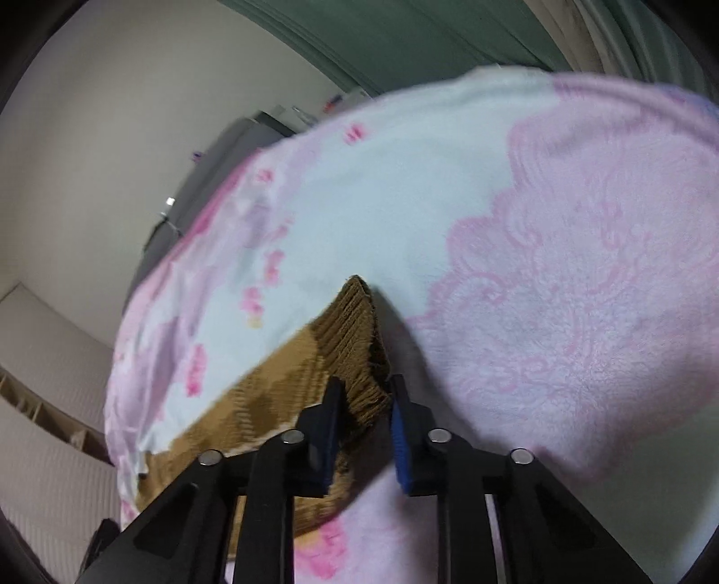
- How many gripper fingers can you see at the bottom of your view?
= Two
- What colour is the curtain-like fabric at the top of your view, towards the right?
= Mostly green, with some beige
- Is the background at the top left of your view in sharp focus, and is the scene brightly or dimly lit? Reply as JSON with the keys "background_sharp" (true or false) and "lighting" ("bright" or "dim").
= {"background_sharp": false, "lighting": "dim"}
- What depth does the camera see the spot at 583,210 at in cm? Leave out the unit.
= 8
